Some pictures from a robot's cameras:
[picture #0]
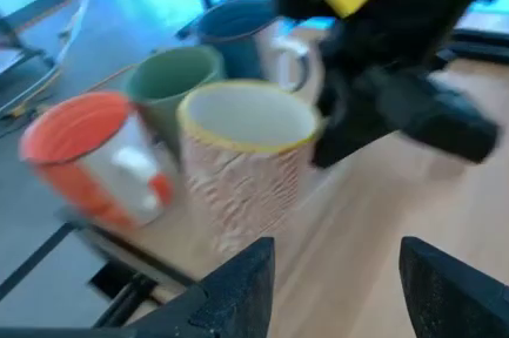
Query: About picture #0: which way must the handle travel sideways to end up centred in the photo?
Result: right
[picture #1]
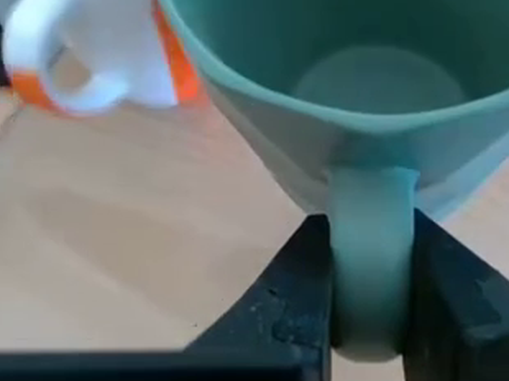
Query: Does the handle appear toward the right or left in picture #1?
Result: right
